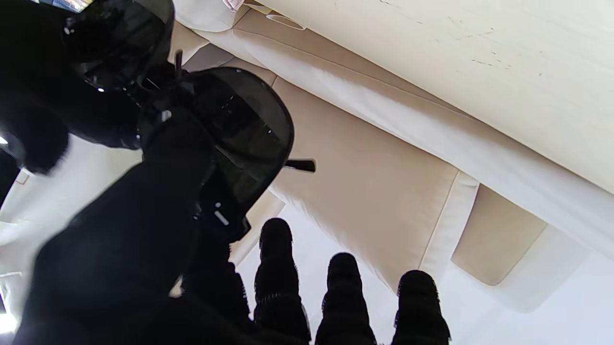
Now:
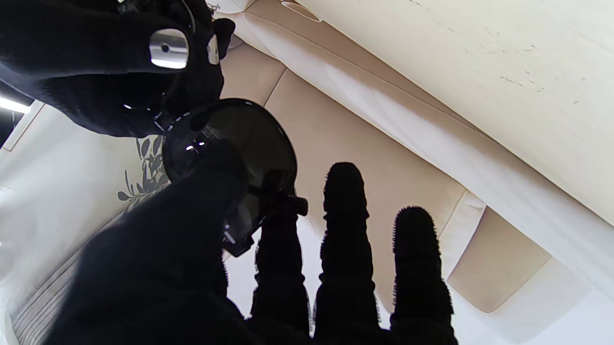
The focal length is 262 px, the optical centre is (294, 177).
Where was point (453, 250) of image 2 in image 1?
[453, 230]
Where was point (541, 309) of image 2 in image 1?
[544, 276]
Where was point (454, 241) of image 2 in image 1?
[453, 220]
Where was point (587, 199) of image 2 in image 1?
[573, 164]
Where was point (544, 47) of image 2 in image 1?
[501, 28]
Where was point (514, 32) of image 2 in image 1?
[474, 18]
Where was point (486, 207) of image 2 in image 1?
[480, 184]
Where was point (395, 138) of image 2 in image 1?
[385, 130]
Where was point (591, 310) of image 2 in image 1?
[592, 271]
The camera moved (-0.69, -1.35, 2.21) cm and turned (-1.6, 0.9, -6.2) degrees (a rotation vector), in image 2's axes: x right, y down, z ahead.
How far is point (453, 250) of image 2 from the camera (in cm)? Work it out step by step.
Same point in image 1: (453, 230)
Lens distortion: small
Without the rotation = (453, 230) rotated by (1.6, -0.9, 6.2) degrees = (440, 238)
Shift in x = 440 - 453 = -13 px
Pixels from centre = 440 - 294 = 146 px
Depth = (focal length × move right - pixels from centre × move ahead) / shift = (262 × (-0.69) - 146 × 2.21) / (-13) = (-180.78 - 322.66) / (-13) = -503.44 / (-13) = 38.7 cm
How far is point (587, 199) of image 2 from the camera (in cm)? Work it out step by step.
Same point in image 1: (573, 164)
Lens distortion: too large to triangulate
Depth ≈ 31.7 cm
